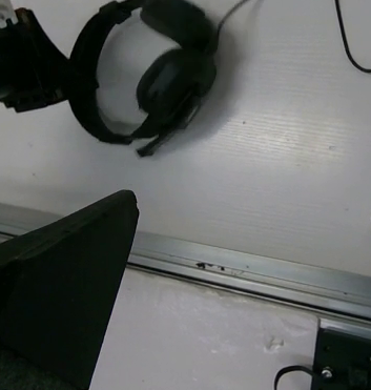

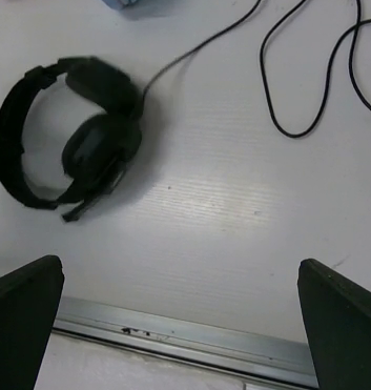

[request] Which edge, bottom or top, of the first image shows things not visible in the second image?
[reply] bottom
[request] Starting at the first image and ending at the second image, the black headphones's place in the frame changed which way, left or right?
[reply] left
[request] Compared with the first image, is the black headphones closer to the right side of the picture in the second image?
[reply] no
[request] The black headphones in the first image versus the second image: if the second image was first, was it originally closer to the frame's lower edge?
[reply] yes
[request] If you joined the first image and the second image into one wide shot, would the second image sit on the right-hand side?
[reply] yes
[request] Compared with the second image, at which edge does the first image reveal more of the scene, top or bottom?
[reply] bottom
